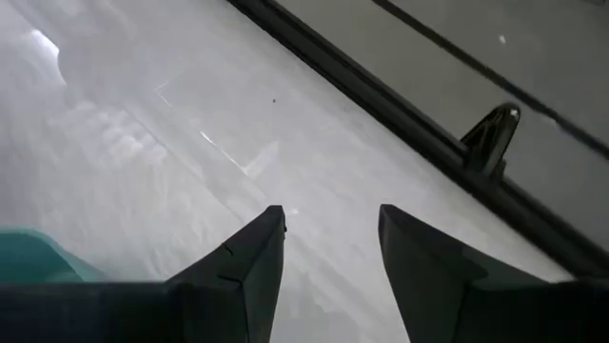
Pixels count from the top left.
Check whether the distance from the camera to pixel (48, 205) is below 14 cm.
Nope.
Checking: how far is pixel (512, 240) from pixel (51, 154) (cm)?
34.4 cm.
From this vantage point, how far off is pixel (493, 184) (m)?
0.226 m.
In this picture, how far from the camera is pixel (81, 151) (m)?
0.224 m.
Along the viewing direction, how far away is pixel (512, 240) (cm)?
22.9 cm.
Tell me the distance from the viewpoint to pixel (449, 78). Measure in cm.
130.4 cm.
